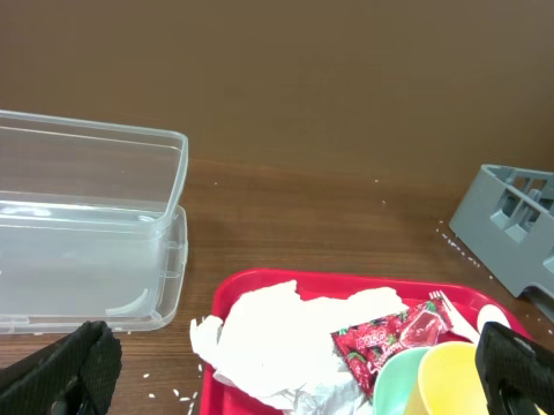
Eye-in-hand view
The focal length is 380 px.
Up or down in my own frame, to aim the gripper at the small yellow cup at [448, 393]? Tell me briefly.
Move the gripper down.
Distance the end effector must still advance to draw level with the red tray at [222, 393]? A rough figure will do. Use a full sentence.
Along the tool axis, the red tray at [222, 393] sits beyond the tool tip by 11 cm.
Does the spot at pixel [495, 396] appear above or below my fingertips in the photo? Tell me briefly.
In the photo, the spot at pixel [495, 396] is below the fingertips.
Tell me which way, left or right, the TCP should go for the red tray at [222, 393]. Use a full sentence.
To line up with the red tray at [222, 393], the gripper must shift left.
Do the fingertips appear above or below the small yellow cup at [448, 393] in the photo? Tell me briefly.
The fingertips appear above the small yellow cup at [448, 393] in the photo.
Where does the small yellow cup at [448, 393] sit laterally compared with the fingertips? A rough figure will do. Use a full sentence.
To be in line with the small yellow cup at [448, 393], the fingertips should slide 9 cm right.
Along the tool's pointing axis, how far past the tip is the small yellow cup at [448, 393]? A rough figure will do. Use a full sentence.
Along where the gripper points, the separation between its tips and the small yellow cup at [448, 393] is 7 cm.
